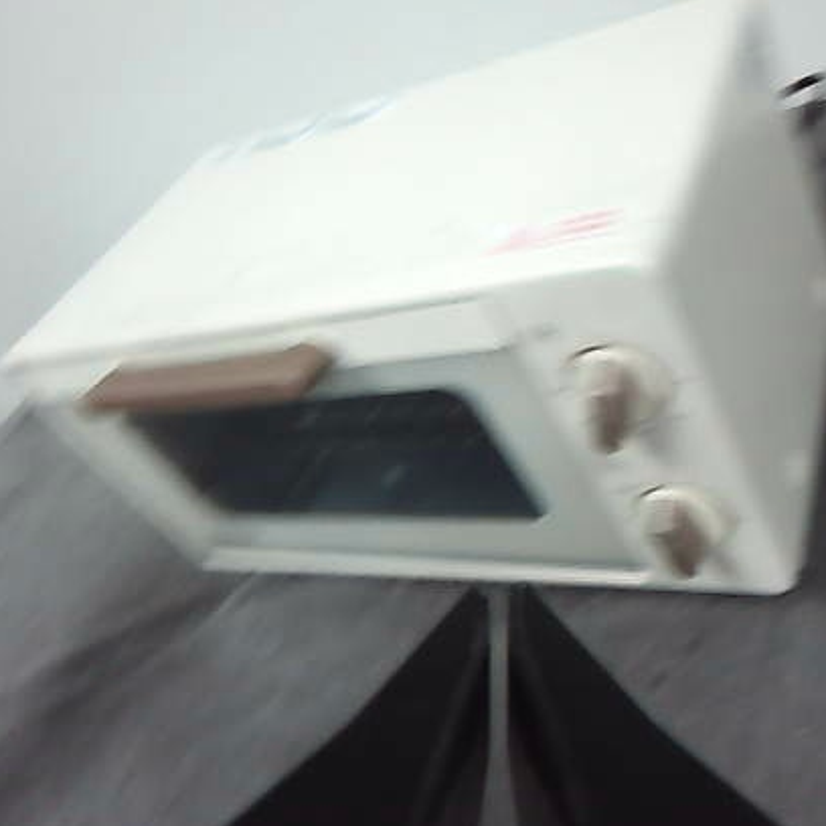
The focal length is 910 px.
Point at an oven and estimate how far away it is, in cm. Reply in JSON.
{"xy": [460, 302], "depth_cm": 32.3}
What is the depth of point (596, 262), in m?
0.29
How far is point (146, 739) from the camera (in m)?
0.51
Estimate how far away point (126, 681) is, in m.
0.56
